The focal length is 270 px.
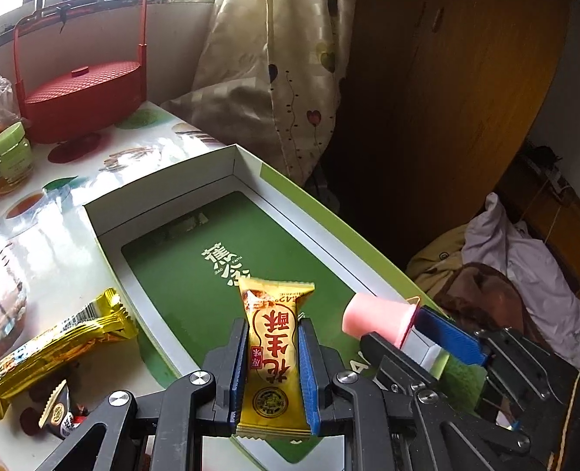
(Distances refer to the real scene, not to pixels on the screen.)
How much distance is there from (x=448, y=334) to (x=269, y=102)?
1.866ft

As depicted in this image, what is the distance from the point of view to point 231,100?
0.537 m

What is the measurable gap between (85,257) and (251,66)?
0.617 meters

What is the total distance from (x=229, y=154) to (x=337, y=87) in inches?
18.36

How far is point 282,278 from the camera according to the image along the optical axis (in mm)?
191

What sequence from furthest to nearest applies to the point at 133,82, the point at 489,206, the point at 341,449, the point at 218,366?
the point at 489,206, the point at 133,82, the point at 341,449, the point at 218,366

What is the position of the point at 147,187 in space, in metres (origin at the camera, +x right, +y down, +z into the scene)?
(-0.113, -0.041, 0.191)

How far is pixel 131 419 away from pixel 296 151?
1.959 feet

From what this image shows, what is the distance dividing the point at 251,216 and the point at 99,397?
0.595ft

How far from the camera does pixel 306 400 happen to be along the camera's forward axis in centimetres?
8.0

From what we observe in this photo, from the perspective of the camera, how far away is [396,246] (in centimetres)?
95.6

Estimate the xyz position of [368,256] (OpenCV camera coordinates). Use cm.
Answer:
(5.8, 1.5, 19.1)

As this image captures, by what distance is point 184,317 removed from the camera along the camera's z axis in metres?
0.154

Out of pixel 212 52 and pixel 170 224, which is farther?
pixel 212 52

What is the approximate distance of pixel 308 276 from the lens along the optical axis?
0.199m

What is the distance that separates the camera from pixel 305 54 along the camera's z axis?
51.3cm

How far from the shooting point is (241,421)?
0.284 feet

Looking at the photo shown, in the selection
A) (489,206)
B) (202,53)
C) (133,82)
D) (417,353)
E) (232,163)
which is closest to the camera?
(417,353)

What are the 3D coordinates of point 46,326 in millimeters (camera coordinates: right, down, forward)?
(-167, 59, 118)

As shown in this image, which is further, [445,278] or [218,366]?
[445,278]

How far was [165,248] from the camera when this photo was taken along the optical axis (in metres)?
0.185

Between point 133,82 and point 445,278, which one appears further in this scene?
point 445,278

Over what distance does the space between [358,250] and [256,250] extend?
0.256 ft
